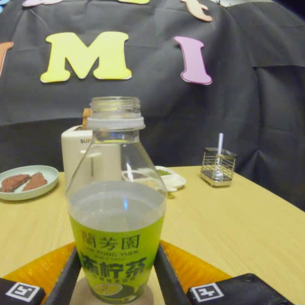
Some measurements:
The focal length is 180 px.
[request] Tell me: the small white dish near (173, 179) or the white toaster near (75, 150), which is nearer the camera? Reply in plain English.
[reply] Pretty sure it's the white toaster.
[request] For this image, is the camera closer to point (12, 114) or not, when compared with the pale green plate near (24, 182)?
[reply] No.
[request] Compute the depth of point (67, 146) in camera coordinates. [inches] Reply in plain English.
[reply] It's about 12.1 in away.
[request] Point (170, 199): less than 12 in from camera?
[reply] No.
